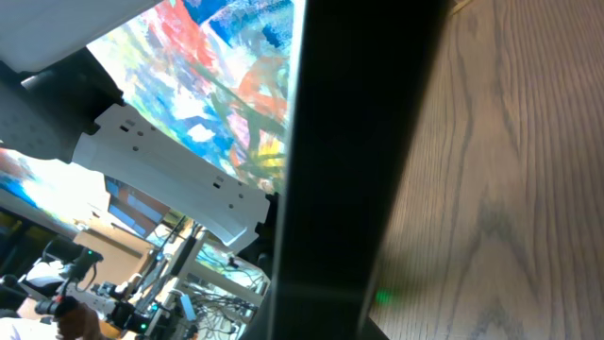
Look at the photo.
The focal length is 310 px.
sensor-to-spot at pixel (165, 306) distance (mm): 1357
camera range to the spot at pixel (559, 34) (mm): 362
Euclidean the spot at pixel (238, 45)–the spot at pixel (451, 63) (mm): 626
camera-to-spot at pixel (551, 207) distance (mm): 264
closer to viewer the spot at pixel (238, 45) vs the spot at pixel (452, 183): spot at pixel (452, 183)
